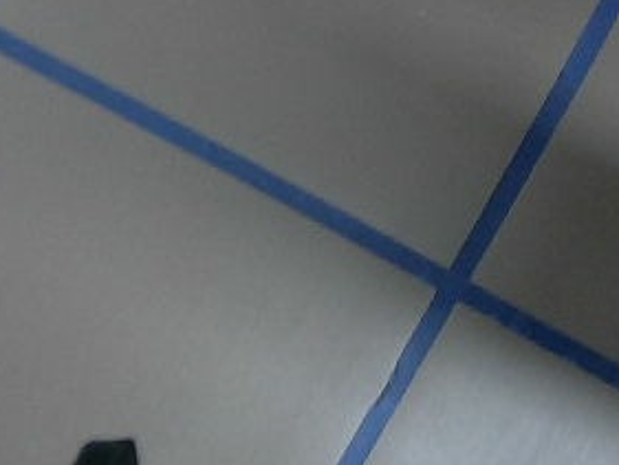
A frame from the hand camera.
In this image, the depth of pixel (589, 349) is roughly 430 millimetres.
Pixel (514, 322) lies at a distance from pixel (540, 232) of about 40 millimetres.
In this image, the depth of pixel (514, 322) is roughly 432 millimetres.
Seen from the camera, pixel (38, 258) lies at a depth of 451 millimetres.
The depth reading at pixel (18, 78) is 449 millimetres.
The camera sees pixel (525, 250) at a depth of 430 millimetres.
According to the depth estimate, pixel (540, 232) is 429 millimetres from the camera.
